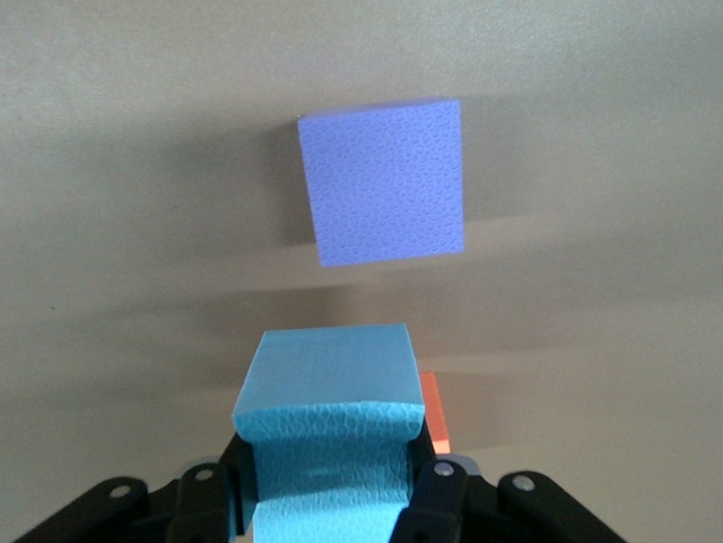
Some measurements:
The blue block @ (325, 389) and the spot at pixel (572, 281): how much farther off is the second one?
11.1cm.
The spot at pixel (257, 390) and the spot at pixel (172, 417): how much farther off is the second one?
15.4cm.
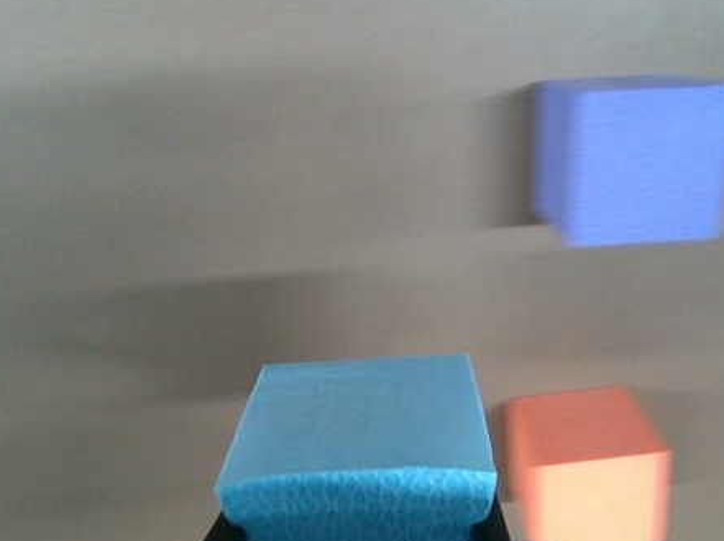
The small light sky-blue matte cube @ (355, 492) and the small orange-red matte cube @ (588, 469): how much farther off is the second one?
15.3cm.
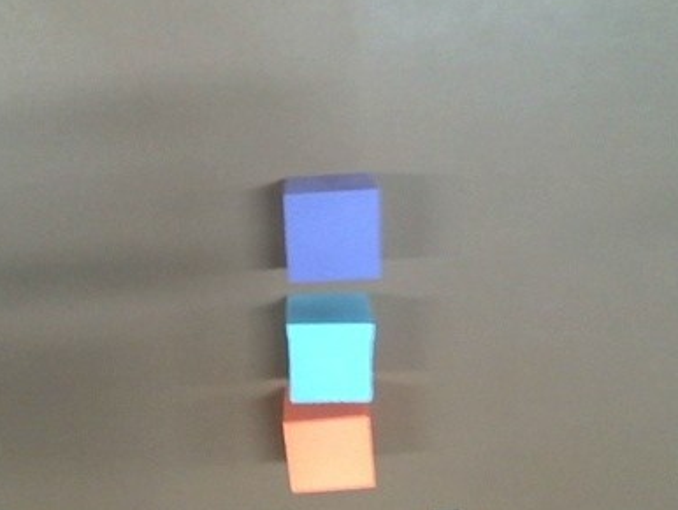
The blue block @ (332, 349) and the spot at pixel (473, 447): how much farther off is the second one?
9.4cm.
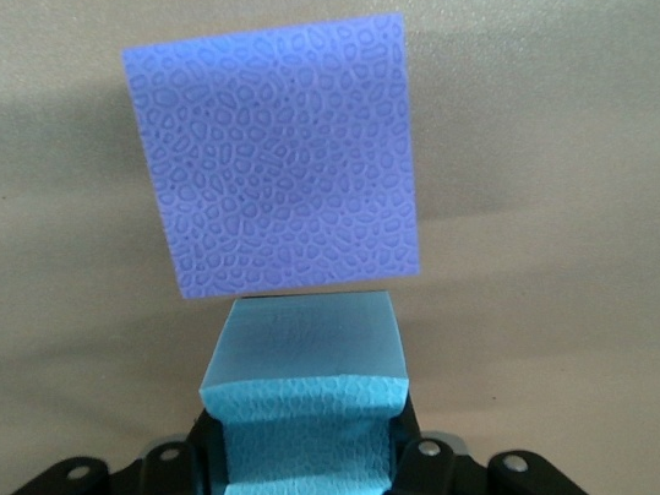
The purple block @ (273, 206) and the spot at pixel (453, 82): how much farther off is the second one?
4.7cm.
